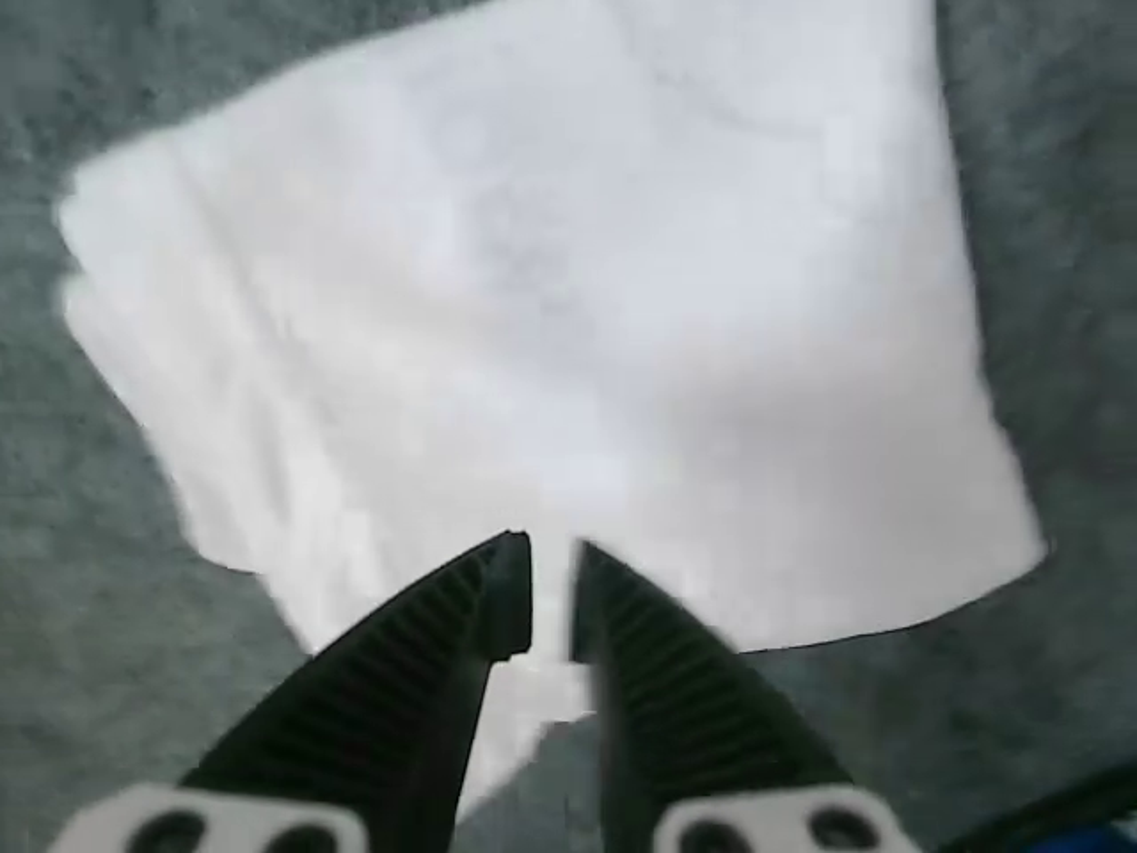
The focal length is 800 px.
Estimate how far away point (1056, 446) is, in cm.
19.5
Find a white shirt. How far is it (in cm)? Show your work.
Pixel: (533, 302)
Edge pixels: (140, 428), (967, 258)
Size in the image = sqrt((967 - 140)^2 + (428 - 258)^2) = 844 px
Real size: about 18.9 cm
Depth = focal length * real size / size in the image = 800 * 18.9 / 844 = 17.9 cm
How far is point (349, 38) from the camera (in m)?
0.159
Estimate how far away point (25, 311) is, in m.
0.172
